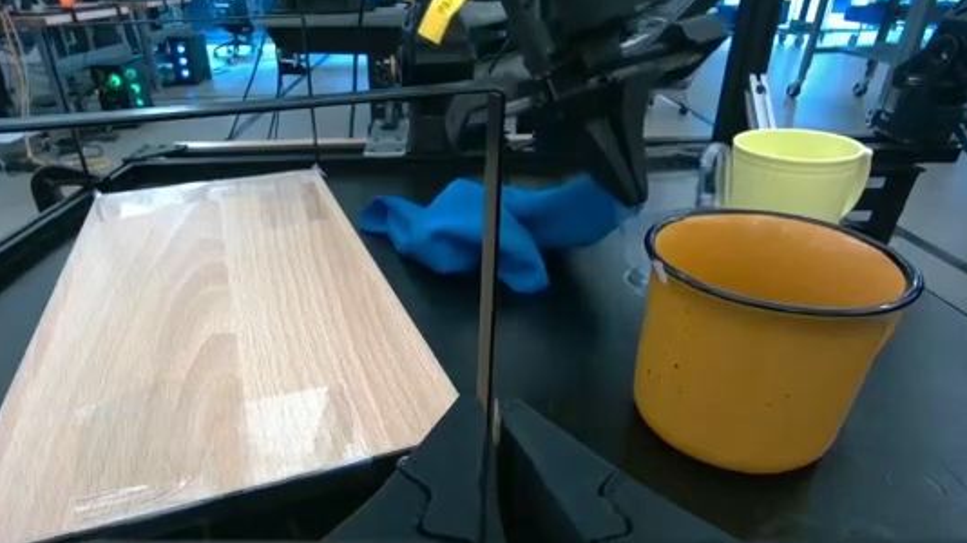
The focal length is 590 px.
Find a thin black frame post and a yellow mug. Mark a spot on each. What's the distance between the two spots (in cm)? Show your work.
Thin black frame post: at (754, 26), depth: about 66.6 cm
Yellow mug: at (832, 290), depth: about 28.6 cm
Gap in the image plane: about 36.7 cm
Depth gap = 66.6 - 28.6 = 38.0 cm
Total distance = sqrt(gap in the image plane^2 + depth gap^2) = sqrt(36.7^2 + 38.0^2) = 52.8 cm
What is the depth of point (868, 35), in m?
3.539
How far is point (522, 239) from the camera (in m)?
0.434
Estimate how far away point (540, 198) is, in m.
0.464
